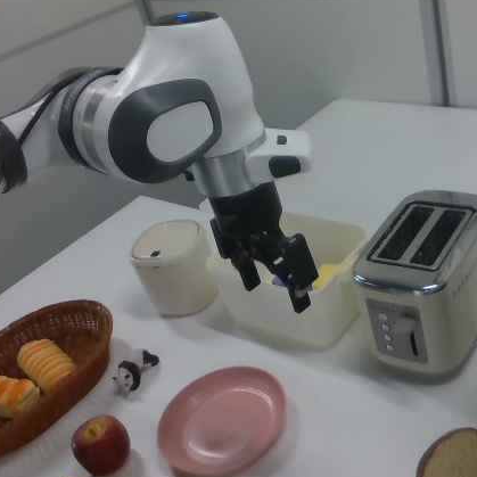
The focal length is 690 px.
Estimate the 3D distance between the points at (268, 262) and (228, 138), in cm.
15.8
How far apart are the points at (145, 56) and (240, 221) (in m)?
0.200
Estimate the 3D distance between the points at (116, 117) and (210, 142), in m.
0.093
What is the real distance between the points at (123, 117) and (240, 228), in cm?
19.4
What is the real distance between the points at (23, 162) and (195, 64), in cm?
18.7
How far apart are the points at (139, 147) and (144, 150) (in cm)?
0.5
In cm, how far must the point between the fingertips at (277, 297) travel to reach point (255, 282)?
4.3
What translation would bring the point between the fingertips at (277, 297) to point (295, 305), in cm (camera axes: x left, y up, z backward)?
-2.3, -0.5, 4.5
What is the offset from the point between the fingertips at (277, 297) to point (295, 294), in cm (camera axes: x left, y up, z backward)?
-2.4, 0.9, 5.1
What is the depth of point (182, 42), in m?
0.632
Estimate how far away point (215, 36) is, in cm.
64.7
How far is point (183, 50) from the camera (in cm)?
63.3
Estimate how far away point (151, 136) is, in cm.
60.6
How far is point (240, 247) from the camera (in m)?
0.794
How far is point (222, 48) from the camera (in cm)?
65.3
